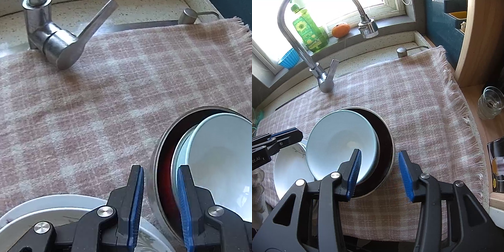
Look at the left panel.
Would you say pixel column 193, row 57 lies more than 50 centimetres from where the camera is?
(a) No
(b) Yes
(a)
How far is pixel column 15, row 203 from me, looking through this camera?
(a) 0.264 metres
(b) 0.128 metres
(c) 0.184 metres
(c)
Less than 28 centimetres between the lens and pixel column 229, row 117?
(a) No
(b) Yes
(b)
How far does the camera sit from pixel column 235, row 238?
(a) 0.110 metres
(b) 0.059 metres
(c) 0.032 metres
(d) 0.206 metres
(b)
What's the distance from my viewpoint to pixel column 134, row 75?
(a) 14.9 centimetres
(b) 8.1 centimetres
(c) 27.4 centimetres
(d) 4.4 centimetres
(c)
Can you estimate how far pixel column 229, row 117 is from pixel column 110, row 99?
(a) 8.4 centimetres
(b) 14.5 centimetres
(b)
